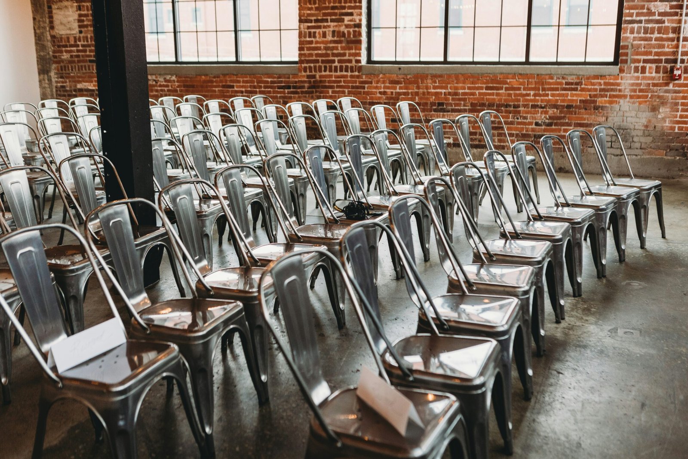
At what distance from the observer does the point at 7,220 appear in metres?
3.74

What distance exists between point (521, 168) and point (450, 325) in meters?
2.34

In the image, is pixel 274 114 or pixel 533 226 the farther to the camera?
pixel 274 114

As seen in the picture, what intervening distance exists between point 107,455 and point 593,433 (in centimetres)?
185

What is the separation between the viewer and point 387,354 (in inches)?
83.4

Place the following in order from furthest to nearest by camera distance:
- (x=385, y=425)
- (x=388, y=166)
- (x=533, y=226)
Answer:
(x=388, y=166), (x=533, y=226), (x=385, y=425)

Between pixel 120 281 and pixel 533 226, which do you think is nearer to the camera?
pixel 120 281

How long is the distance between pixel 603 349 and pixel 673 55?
562cm

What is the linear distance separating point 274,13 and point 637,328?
7.38 metres

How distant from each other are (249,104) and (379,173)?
3792 millimetres

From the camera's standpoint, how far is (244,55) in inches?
376

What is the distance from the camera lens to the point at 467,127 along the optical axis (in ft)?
21.9

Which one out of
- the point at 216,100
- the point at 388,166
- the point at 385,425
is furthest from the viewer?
the point at 216,100

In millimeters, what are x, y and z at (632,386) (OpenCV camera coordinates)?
(1284, 699, 2803)

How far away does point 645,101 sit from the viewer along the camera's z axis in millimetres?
7629

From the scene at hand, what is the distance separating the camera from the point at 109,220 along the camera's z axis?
2.66m

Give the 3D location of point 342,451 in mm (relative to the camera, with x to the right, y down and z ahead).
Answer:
(-5, 586, 1665)

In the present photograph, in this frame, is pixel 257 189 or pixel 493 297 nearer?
pixel 493 297

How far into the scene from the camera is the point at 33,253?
2.25m

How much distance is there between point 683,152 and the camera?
7629 mm

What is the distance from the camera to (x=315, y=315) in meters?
3.66

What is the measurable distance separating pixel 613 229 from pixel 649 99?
12.2 feet

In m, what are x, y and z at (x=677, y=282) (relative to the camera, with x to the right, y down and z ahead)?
(2.21, 0.35, 4.16)
